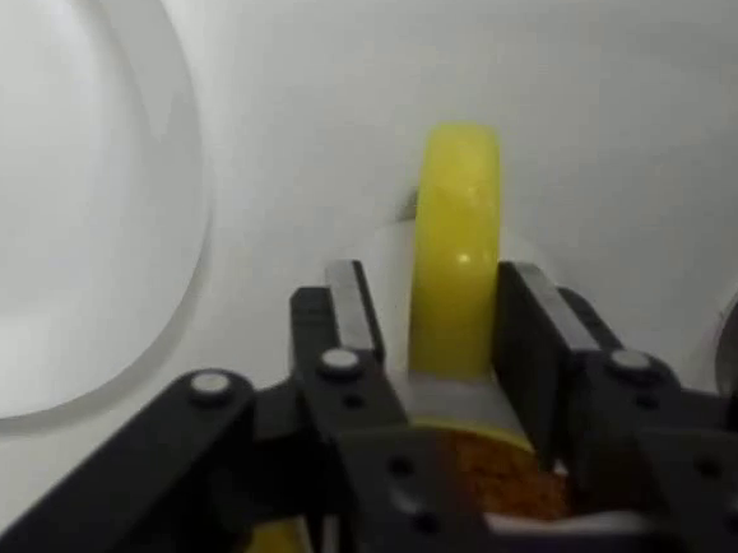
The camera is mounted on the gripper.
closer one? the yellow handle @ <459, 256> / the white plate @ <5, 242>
The yellow handle is the nearer one.
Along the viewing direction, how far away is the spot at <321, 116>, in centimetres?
Close to 23.4 centimetres.
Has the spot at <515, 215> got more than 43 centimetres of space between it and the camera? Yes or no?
No.
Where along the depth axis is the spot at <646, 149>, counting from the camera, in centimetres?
The camera is 22.9 centimetres from the spot at <646, 149>.
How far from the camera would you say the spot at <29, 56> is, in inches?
Depth: 9.1 inches.
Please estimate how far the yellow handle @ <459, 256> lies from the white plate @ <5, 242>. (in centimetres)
About 16.0 centimetres.
